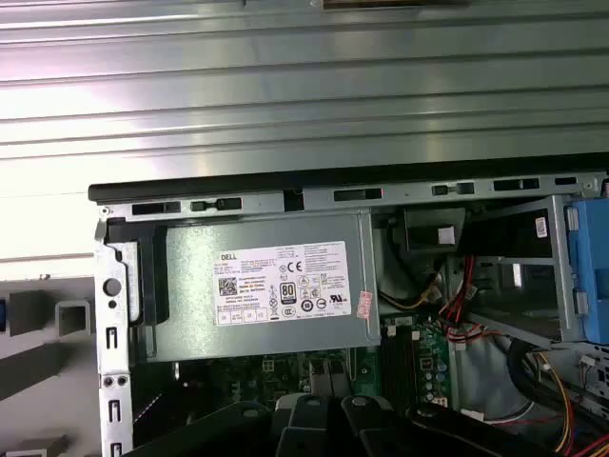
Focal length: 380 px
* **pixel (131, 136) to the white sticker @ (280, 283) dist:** 261 millimeters
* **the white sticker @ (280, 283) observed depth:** 216 millimeters
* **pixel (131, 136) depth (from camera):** 378 millimeters
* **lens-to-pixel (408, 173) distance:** 211 millimeters
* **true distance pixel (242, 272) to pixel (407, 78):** 289 millimeters
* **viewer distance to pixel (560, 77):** 392 millimeters
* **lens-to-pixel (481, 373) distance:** 368 millimeters
